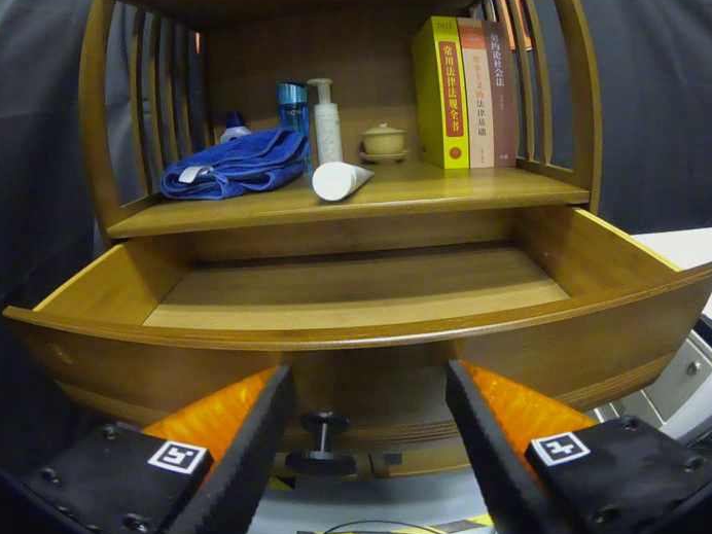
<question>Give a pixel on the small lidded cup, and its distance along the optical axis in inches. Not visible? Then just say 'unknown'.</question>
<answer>(383, 140), 20 inches</answer>
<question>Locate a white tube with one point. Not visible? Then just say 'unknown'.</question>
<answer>(340, 181)</answer>
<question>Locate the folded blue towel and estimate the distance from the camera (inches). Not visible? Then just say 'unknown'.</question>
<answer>(238, 164), 14 inches</answer>
